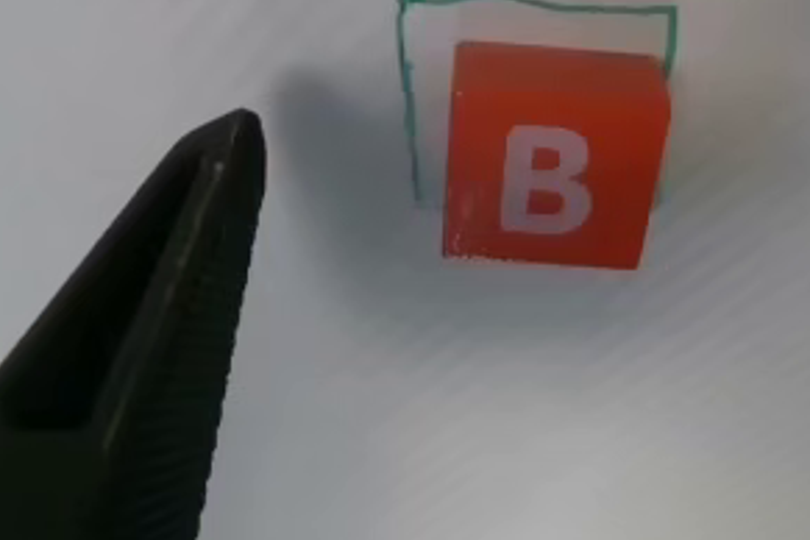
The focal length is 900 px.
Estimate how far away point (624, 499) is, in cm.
18.8
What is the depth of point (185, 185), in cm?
10.8
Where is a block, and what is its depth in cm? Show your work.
Position in the image: (558, 109)
Edges: (547, 263), (564, 47)
Apparent span = sqrt((564 - 547)**2 + (263 - 47)**2) = 217 px
True span ~ 3.2 cm
Distance from the camera = focal length * true span / apparent span = 900 * 3.2 / 217 = 13.3 cm
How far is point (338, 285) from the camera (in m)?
0.16
